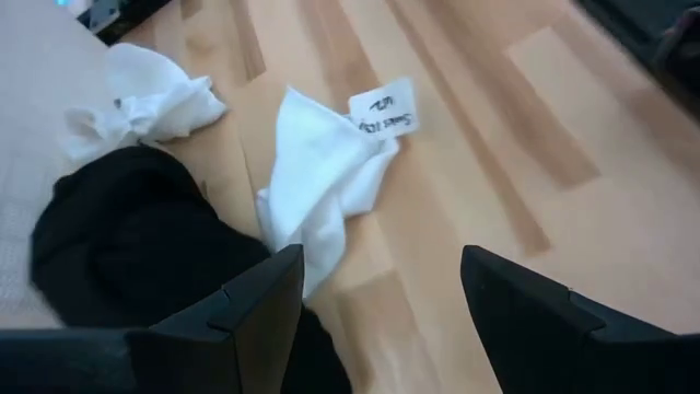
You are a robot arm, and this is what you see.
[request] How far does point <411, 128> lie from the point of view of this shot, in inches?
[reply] 9.1 inches
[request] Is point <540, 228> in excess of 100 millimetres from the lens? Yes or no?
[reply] yes
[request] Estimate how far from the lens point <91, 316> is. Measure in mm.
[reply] 205 millimetres
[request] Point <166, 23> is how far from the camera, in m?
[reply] 0.446 metres
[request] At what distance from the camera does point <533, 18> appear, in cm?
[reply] 24.8 centimetres
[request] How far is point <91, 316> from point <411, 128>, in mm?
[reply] 225 millimetres
